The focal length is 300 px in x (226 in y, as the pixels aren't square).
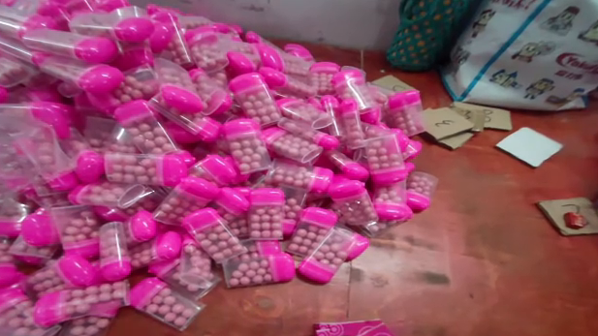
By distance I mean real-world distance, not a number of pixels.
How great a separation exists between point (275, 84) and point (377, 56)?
0.365 m

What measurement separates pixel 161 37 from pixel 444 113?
405mm

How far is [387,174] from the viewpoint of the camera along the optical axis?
1.178 ft

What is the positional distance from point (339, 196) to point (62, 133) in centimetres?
27.7

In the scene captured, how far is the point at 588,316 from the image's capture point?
29.5 centimetres

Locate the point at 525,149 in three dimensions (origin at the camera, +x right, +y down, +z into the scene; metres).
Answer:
(0.337, -0.031, 0.477)

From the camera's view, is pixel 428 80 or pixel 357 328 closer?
pixel 357 328

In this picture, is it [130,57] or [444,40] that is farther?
[444,40]

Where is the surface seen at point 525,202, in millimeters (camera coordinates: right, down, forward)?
(305, 64, 411)

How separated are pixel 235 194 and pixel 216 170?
3.7 cm

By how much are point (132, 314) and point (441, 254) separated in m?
0.338

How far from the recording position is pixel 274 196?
31.9 cm

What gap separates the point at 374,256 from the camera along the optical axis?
0.325 metres

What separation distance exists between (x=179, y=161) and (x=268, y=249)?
14.5cm

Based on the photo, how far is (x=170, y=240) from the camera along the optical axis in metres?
0.282

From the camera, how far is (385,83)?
0.582 meters

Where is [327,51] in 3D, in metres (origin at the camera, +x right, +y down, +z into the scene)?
(0.053, -0.284, 0.663)

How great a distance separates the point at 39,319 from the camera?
8.43 inches

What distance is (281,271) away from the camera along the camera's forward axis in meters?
0.286

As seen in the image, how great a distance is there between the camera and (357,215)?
33.4 cm

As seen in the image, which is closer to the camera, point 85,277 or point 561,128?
point 85,277

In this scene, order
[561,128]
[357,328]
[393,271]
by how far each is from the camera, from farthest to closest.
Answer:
[561,128] → [393,271] → [357,328]

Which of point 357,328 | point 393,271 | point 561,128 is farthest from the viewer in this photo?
point 561,128
